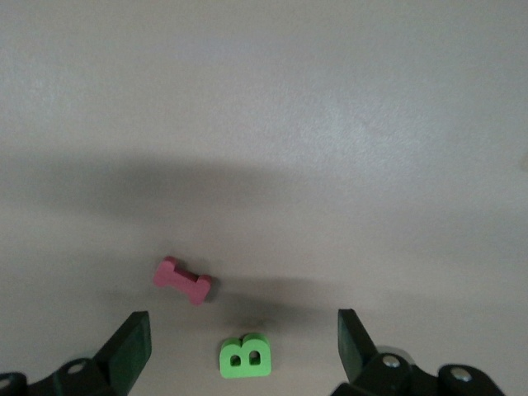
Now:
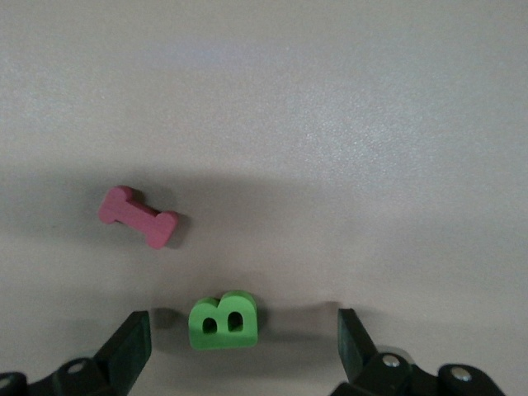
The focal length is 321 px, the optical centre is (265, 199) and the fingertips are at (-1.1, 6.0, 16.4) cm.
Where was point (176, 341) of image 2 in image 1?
[209, 371]
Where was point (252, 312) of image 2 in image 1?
[267, 349]
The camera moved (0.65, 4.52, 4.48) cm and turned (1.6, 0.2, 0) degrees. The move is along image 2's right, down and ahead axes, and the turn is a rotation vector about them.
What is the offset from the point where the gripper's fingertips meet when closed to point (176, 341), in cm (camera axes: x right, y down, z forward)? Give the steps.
Match in image 1: (209, 371)
Lens distortion: small
Without the rotation = (209, 371) rotated by (-1.6, -0.2, 0) degrees = (207, 383)
Disparity in y = 383 - 341 = 42 px
Pixels from centre = 383 - 199 = 184 px
Depth = (focal length * move down - pixels from centre * move ahead) / disparity = (321 * 4.52 - 184 * 4.48) / 42 = (1450.92 - 824.32) / 42 = 626.6 / 42 = 14.9 cm
Right of the camera = (x - centre x) * depth / focal length = (176 - 265) * 14.9 / 321 = -4.1 cm
Down from the camera = (y - centre y) * depth / focal length = (341 - 199) * 14.9 / 321 = 6.6 cm
Offset = (right, down, depth) - fingertips = (-4.1, 6.6, 14.9) - (-1.1, 6.0, 16.4) = (-3.0, 0.6, -1.5) cm
Would closing now pinch that exact spot? maybe
